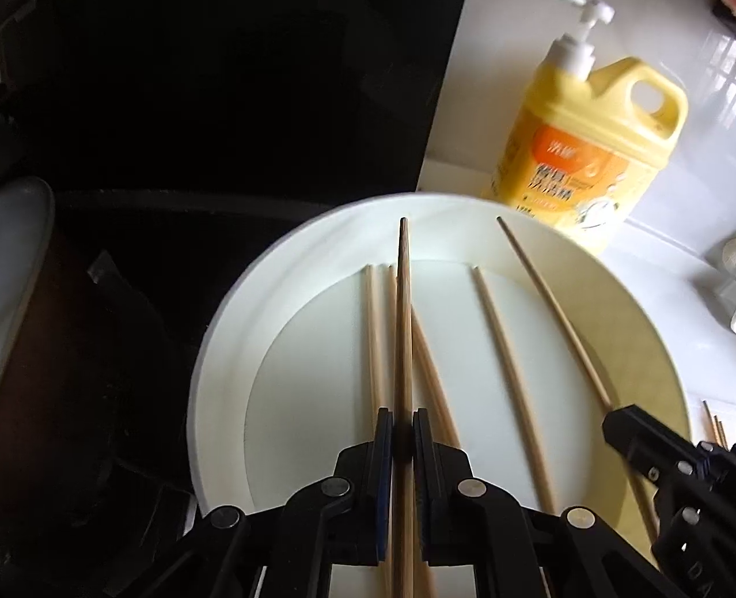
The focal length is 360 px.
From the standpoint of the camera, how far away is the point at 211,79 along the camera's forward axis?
0.23 meters

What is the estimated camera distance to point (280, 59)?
0.691ft

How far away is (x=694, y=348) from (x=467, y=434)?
0.34 m

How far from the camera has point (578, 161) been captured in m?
0.22

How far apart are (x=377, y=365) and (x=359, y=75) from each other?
0.658 feet

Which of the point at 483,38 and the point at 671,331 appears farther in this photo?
the point at 671,331

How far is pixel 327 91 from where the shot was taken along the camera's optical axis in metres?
0.23

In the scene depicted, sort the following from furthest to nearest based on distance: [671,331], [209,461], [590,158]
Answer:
1. [671,331]
2. [590,158]
3. [209,461]

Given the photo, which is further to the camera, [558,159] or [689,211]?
[689,211]

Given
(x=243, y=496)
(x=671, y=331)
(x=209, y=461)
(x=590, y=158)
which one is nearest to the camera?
(x=209, y=461)

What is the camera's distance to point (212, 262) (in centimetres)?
28.2

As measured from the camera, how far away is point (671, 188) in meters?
0.29

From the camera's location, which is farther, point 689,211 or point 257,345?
point 689,211

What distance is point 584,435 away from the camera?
0.19 m

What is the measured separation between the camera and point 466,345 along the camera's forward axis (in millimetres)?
227

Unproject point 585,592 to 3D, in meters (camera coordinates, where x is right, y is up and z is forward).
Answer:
(0.038, -0.052, 0.037)

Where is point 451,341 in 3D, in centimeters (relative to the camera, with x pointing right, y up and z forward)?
(5.5, -2.8, 22.8)

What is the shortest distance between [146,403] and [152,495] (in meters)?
0.06

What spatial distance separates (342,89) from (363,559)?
26.9 centimetres

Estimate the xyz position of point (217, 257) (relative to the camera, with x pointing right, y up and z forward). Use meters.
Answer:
(-0.130, 0.038, 0.286)

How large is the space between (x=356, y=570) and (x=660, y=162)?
36.4cm

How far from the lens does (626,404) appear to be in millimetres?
203

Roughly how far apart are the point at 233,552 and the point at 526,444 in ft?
0.62
